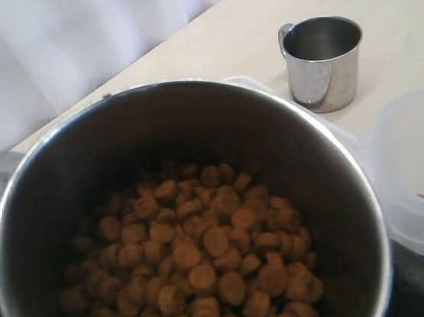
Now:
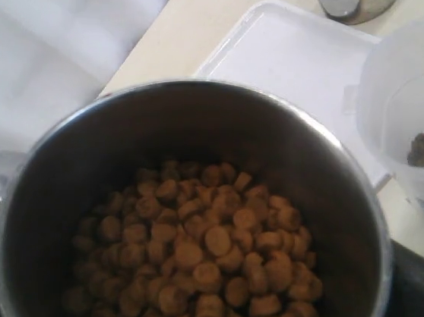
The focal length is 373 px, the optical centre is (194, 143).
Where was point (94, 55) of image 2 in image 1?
[57, 83]
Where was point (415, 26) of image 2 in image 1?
[423, 92]
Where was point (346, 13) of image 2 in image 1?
[310, 101]
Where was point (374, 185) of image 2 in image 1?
hidden
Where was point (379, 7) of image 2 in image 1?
[340, 102]
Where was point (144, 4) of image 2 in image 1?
[121, 51]
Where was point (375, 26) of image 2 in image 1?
[335, 117]
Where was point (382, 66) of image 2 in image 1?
[393, 118]
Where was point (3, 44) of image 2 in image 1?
out of view
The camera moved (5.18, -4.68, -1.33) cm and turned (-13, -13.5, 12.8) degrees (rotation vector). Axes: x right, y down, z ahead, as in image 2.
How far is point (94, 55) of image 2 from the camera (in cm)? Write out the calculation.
Same point in image 1: (57, 83)
Lens distortion: small
Corrected for the turn = (57, 83) rotated by (13, 13.5, -12.8) degrees = (126, 21)
Parallax in y = 21 - 55 = -34 px
Pixels from centre = 21 - 143 = -122 px
Depth = (focal length * move down - pixels from centre * move ahead) / parallax = (373 * (-4.68) - (-122) * (-1.33)) / (-34) = (-1745.64 - 162.26) / (-34) = -1907.9 / (-34) = 56.1 cm
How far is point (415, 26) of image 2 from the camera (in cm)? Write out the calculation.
Same point in image 1: (423, 92)
Lens distortion: small
Corrected for the turn = (423, 92) rotated by (13, 13.5, -12.8) degrees = (562, -98)
Parallax in x = 562 - 415 = 147 px
Pixels from centre = 562 - 194 = 368 px
Depth = (focal length * move right - pixels from centre * move ahead) / parallax = (373 * 5.18 - 368 * (-1.33)) / 147 = (1932.14 - (-489.44)) / 147 = 2421.58 / 147 = 16.5 cm
